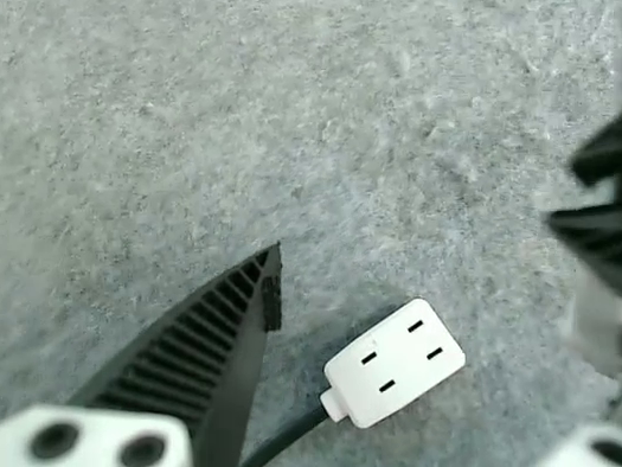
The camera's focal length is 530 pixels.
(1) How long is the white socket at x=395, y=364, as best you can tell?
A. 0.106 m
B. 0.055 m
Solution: B
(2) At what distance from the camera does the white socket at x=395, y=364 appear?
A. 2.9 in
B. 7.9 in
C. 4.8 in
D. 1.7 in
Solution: B
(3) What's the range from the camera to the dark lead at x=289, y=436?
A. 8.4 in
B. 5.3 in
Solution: A
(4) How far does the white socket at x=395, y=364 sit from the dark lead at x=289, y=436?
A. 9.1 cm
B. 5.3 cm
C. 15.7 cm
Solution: B
